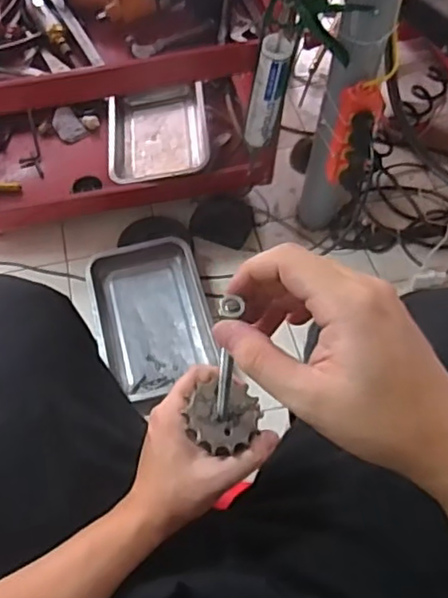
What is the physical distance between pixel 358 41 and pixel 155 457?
2.420 feet

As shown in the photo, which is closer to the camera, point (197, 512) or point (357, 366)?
point (357, 366)

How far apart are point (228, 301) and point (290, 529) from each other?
9.63 inches

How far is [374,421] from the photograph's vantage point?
280mm

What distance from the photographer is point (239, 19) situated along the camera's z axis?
44.20 inches

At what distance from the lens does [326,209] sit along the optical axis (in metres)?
1.260

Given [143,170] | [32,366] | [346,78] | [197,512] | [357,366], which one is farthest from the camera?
[143,170]

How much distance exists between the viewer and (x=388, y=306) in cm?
28.6

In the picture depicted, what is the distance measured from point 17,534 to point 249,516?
183 millimetres

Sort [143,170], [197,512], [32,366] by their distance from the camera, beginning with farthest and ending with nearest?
[143,170] → [32,366] → [197,512]

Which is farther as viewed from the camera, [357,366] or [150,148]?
[150,148]

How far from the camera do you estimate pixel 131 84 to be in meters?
1.419

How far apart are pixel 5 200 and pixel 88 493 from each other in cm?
96.2

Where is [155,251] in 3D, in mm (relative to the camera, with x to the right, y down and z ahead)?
(-143, -97, 1219)

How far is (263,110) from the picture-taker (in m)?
1.072

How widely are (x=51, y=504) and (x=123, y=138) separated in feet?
3.504

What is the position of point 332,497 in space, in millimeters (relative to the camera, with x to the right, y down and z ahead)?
(79, 149, 490)

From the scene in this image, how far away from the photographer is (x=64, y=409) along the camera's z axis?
0.503 metres

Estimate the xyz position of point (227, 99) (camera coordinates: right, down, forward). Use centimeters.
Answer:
(0.5, -47.7, 143.2)

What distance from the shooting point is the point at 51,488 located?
1.483ft

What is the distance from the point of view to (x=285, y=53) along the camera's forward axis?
975 millimetres

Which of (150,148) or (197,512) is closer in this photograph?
(197,512)

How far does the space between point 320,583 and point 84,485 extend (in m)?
0.180
